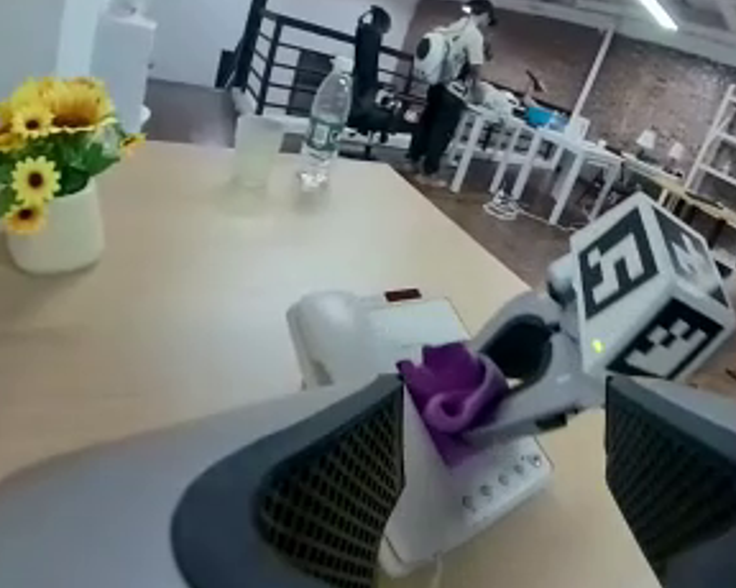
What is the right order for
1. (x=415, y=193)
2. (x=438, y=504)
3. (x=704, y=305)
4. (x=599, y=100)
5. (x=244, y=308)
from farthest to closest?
(x=599, y=100) > (x=415, y=193) > (x=244, y=308) > (x=438, y=504) > (x=704, y=305)

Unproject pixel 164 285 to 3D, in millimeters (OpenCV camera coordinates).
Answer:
(-212, -3, 412)

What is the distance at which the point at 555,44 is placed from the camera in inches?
166.57

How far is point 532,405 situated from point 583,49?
18.787 feet

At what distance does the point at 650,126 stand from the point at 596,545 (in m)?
5.14

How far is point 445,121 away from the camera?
108.47 inches

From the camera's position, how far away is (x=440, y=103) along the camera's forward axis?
2678 millimetres

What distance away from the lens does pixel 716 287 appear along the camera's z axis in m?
0.14

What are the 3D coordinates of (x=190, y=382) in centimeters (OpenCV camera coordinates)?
(-14.7, 7.5, 33.3)

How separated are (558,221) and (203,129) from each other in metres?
3.30

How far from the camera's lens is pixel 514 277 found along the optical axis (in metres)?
0.59

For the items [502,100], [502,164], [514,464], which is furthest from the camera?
[502,164]

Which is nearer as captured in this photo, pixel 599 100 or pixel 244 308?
pixel 244 308

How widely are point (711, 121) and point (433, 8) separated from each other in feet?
14.44

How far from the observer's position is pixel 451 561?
0.822 ft

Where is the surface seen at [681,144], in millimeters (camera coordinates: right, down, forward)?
(3656, -1679, 3313)

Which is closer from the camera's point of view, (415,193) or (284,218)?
(284,218)

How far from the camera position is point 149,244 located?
45.5 cm

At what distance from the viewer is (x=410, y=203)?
0.75 m

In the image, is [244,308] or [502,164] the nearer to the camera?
[244,308]

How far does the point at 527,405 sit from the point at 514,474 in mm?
97

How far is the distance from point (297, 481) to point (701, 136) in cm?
520.3

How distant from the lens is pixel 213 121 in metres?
3.37
